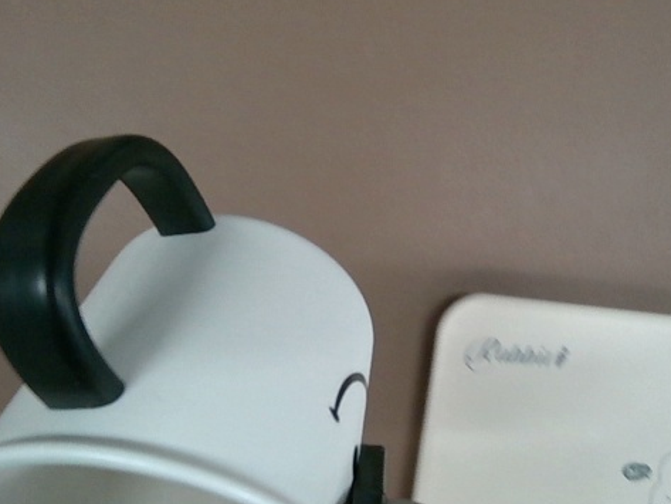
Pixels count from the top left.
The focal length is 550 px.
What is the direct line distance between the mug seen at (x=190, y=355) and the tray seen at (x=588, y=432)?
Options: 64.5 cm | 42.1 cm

42.1 cm

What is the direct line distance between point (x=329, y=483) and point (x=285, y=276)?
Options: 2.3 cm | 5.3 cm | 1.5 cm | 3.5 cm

5.3 cm

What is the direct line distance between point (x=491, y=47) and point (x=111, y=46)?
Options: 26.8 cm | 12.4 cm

26.8 cm

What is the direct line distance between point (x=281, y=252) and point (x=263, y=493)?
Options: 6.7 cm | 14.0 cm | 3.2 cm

6.7 cm

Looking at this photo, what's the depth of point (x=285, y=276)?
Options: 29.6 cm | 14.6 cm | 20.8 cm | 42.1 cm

14.6 cm

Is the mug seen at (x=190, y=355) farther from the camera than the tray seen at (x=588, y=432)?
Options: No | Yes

No

